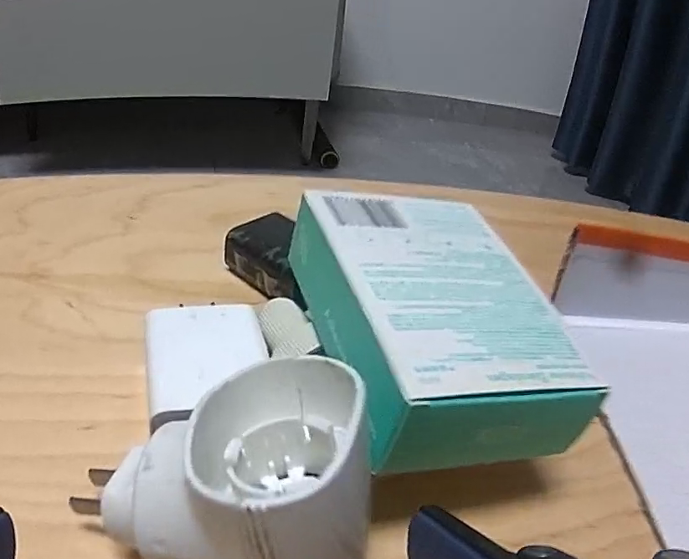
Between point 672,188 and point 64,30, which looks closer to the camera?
point 64,30

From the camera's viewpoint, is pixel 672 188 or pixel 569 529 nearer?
pixel 569 529

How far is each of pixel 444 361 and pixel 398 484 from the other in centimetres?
5.1

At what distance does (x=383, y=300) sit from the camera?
6.06 inches

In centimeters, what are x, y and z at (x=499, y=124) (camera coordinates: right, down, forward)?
(38.3, -37.9, 145.7)

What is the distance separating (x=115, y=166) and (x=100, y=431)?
3.042 feet

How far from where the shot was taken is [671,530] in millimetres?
170

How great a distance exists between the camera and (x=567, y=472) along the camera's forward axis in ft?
0.61

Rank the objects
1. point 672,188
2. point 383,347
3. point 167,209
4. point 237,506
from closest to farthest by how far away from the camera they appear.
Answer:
point 237,506
point 383,347
point 167,209
point 672,188

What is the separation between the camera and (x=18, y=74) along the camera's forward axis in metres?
0.80

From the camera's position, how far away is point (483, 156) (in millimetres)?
1311

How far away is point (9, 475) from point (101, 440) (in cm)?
2.8

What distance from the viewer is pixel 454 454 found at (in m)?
0.15

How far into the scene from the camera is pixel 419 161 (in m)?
1.22

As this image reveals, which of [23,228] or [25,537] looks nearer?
[25,537]

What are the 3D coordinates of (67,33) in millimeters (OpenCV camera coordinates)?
(-376, -370, 790)

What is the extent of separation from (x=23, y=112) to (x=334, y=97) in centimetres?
67.3

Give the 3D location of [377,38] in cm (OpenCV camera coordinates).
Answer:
(9.0, -52.5, 129.3)

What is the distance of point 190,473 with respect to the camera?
0.11 m

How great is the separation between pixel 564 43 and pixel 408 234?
1.41 meters

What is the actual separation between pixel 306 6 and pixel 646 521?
84.3 cm

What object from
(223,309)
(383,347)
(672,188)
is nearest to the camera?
(383,347)

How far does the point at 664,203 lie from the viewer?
1.09 meters
